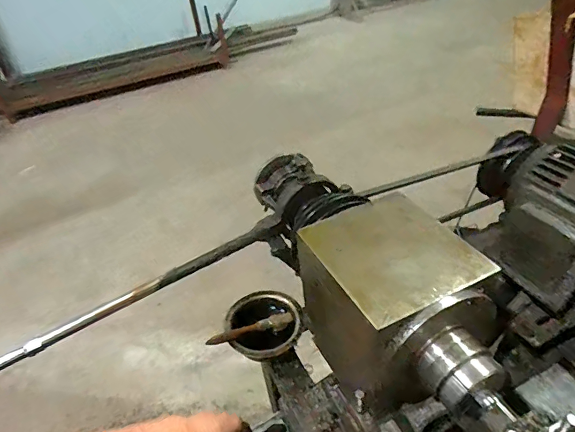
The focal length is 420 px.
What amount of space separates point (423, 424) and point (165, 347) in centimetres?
130.6

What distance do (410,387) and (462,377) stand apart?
10.9 cm

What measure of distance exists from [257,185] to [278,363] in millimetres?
308

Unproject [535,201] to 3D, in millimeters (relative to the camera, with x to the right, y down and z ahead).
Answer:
(348, -21, 589)

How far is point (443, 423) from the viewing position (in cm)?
60.6

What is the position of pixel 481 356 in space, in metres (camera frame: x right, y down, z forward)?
(0.188, 0.136, 0.407)

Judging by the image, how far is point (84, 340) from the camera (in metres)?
1.630

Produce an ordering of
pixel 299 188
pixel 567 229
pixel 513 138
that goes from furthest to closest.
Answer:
pixel 513 138 → pixel 299 188 → pixel 567 229

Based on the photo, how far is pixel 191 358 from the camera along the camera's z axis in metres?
1.594

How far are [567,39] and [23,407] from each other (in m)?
1.876

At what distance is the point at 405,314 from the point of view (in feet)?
1.317

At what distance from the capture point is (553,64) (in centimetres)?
79.2

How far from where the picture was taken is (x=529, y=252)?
585 mm

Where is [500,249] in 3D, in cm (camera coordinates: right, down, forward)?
(32.1, 5.1, 63.4)

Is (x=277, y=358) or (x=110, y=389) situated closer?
(x=277, y=358)

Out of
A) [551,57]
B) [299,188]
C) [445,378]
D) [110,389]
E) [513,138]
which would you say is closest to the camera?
[445,378]

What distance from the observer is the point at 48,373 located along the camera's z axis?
151.8 centimetres

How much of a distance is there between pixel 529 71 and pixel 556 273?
0.514 meters

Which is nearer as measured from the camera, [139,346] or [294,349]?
[294,349]

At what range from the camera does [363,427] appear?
1.596 feet

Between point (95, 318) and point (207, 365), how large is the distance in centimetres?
108.3

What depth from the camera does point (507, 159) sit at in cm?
71.3

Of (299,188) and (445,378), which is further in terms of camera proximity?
(299,188)
